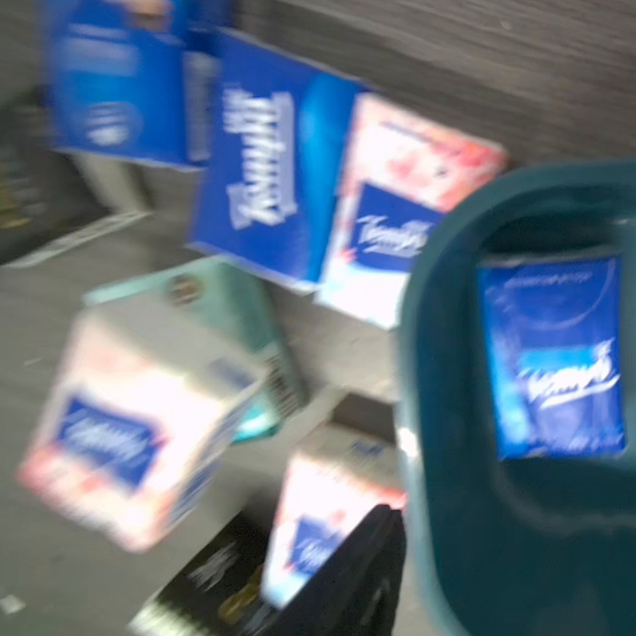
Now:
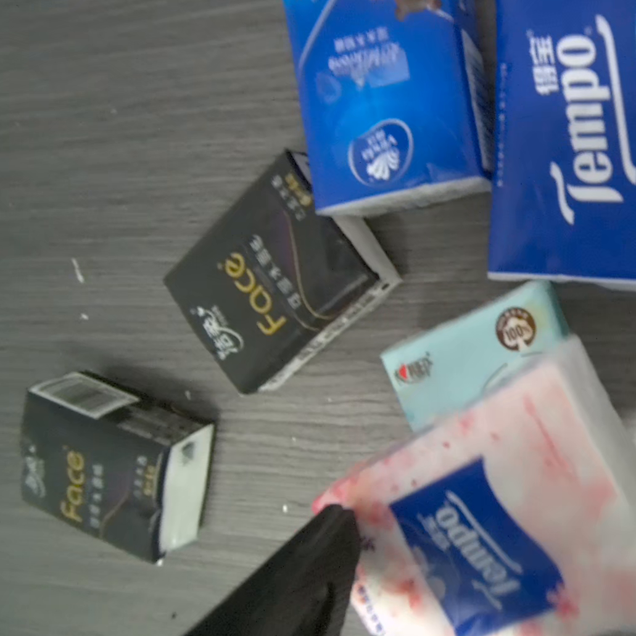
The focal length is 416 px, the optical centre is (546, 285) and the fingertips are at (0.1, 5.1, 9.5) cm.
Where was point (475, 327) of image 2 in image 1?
[157, 282]
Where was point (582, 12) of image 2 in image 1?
[272, 83]
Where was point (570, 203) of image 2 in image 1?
[237, 215]
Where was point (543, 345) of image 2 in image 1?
[202, 304]
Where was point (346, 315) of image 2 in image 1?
[87, 230]
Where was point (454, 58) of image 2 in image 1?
[174, 74]
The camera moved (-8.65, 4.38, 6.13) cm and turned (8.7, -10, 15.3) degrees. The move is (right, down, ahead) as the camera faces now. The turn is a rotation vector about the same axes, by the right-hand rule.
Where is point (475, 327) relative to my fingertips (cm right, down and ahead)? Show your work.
Same point in image 1: (157, 282)
Lens distortion: small
Without the rotation = (157, 282) rotated by (-8.7, 10, -15.3) degrees = (285, 425)
Shift in x = 285 - 475 = -190 px
Pixels from centre = 285 - 546 = -261 px
Depth = (focal length * move right - pixels from centre * move ahead) / shift = (416 * (-8.65) - (-261) * 6.13) / (-190) = (-3598.4 - (-1599.93)) / (-190) = -1998.47 / (-190) = 10.5 cm
Right of the camera = (x - centre x) * depth / focal length = (475 - 546) * 10.5 / 416 = -1.8 cm
Down from the camera = (y - centre y) * depth / focal length = (327 - 285) * 10.5 / 416 = 1.1 cm
Offset = (right, down, depth) - fingertips = (-1.8, 1.1, 10.5) - (0.1, 5.1, 9.5) = (-1.9, -4.0, 1.0) cm
Is that point where the fingertips would close? no
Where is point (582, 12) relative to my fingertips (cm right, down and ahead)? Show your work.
Same point in image 1: (272, 83)
Lens distortion: small
Without the rotation = (272, 83) rotated by (-8.7, 10, -15.3) degrees = (346, 229)
Shift in x = 346 - 582 = -236 px
Pixels from centre = 346 - 546 = -200 px
Depth = (focal length * move right - pixels from centre * move ahead) / shift = (416 * (-8.65) - (-200) * 6.13) / (-236) = (-3598.4 - (-1226)) / (-236) = -2372.4 / (-236) = 10.1 cm
Right of the camera ~ 0.9 cm
Down from the camera ~ -6.2 cm
Offset = (right, down, depth) - fingertips = (0.9, -6.2, 10.1) - (0.1, 5.1, 9.5) = (0.8, -11.3, 0.6) cm
Is that point where the fingertips would close? no
